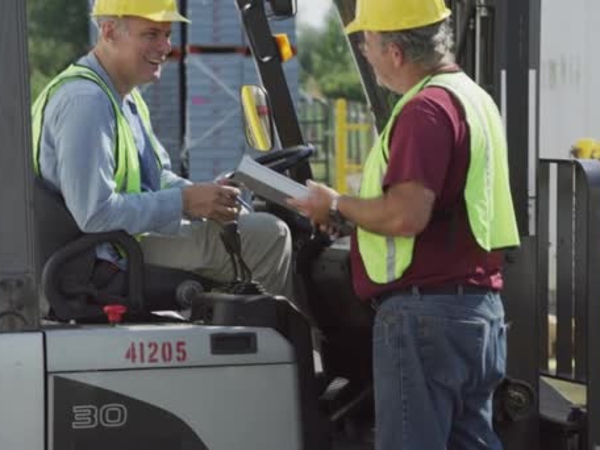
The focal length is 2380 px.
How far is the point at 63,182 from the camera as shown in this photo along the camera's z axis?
6.73 m

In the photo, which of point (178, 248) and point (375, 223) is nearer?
point (375, 223)

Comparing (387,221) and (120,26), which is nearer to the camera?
(387,221)

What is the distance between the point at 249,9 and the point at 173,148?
19.1 metres

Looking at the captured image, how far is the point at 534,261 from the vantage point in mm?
7454

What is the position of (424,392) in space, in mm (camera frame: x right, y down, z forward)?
(333, 449, 6353)

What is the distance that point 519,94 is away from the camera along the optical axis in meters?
7.45

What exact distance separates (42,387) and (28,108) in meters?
0.74

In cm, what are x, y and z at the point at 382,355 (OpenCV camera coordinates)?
(22, 35, 644)

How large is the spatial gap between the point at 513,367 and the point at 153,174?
1.29 metres

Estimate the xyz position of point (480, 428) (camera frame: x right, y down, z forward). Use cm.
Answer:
(51, 57, 666)

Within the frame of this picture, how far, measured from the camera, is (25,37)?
20.7 feet

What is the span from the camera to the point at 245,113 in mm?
7597

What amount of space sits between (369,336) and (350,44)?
123 centimetres

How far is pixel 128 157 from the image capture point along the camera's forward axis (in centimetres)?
700

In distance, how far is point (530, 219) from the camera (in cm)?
747

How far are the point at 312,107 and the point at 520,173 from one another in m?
36.0

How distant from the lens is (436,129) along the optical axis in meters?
6.16

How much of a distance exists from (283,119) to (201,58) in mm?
16609

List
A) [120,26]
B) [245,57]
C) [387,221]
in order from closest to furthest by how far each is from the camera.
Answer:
[387,221] < [120,26] < [245,57]

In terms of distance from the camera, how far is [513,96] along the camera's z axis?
7460 mm

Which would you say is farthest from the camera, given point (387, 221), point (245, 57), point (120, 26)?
point (245, 57)

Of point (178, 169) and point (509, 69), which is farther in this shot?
point (178, 169)
